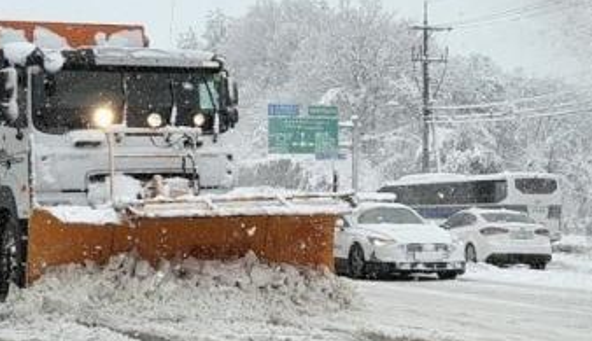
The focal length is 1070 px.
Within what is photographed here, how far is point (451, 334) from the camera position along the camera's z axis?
28.9 ft

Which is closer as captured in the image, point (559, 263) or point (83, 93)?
point (83, 93)

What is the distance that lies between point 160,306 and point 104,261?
37.0 inches

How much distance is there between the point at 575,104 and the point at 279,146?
1338 inches

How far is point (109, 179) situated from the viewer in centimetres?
1085

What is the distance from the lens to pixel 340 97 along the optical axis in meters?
50.6

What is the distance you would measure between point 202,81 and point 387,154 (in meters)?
38.9

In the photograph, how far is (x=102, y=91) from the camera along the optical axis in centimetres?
1143

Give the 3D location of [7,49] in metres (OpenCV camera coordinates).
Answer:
(-3.10, -1.30, 11.48)

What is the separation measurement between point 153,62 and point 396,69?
38.7 m

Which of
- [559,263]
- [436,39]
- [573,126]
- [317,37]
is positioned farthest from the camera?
[317,37]

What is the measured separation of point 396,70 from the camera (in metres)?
49.8

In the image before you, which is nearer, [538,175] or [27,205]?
[27,205]

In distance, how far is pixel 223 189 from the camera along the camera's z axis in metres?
11.6

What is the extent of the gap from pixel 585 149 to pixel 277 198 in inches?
138

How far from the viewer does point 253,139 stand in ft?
175

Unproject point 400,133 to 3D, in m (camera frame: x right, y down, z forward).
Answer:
(4.86, -1.71, 50.16)

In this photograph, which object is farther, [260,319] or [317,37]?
[317,37]

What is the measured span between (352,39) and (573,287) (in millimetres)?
36554

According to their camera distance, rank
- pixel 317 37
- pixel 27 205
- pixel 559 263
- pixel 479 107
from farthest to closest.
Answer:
pixel 317 37, pixel 479 107, pixel 559 263, pixel 27 205

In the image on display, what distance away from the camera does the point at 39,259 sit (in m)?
10.3

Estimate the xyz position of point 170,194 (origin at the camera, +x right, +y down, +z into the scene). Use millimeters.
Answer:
(-1265, 247, 10765)

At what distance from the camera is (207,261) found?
10.7m
